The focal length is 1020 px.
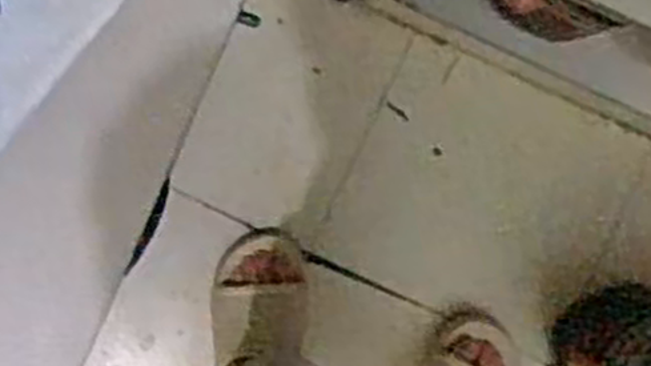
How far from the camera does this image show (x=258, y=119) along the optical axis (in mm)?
1125

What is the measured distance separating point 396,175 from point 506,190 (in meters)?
0.127

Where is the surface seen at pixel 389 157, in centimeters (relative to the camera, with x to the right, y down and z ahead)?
(7.1, -2.9, 117.3)

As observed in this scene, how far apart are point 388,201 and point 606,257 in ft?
0.841

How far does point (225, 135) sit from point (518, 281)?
1.233 feet

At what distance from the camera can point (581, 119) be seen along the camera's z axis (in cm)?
119.6

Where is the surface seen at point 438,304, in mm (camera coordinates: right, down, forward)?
(127, 137, 1194)

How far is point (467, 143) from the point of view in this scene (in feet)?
3.884

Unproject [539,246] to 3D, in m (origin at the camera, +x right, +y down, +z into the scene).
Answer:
(0.241, 0.072, 1.205)

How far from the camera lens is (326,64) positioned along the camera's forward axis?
1.138 meters

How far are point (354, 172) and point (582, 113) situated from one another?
10.43 inches

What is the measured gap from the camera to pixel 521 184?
119.9 cm

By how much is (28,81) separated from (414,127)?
0.841 m

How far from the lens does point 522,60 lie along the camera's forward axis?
117.3 cm

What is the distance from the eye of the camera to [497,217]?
1197mm

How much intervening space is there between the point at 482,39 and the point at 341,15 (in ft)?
0.527

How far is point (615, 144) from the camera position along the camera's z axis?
1.204 m

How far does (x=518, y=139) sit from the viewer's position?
119.2cm
